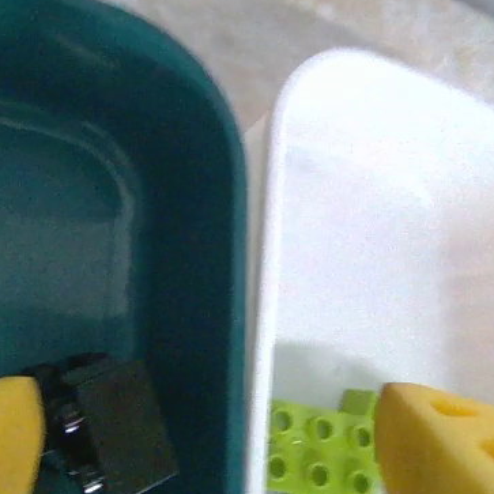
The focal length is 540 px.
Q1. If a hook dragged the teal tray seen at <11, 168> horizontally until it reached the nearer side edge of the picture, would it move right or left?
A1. left

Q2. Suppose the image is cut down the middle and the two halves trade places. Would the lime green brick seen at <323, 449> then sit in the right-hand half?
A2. no

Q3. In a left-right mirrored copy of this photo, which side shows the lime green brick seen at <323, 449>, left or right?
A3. left

